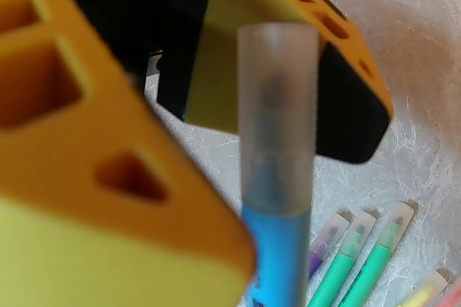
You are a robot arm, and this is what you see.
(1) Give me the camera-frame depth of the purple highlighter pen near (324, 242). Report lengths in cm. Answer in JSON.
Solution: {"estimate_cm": 25.4}
